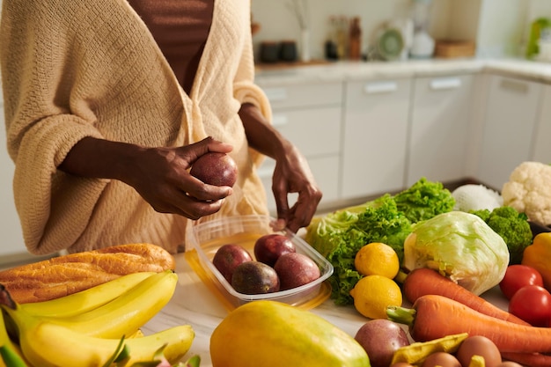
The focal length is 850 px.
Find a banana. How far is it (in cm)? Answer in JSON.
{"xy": [85, 297], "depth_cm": 101.4}
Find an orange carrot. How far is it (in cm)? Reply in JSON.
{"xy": [453, 292], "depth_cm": 109.6}
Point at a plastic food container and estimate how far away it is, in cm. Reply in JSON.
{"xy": [247, 240], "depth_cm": 129.5}
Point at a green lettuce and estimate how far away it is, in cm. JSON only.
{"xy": [372, 229], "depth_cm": 122.2}
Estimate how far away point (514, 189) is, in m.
1.351
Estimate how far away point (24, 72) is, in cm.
119.9
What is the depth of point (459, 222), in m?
1.147
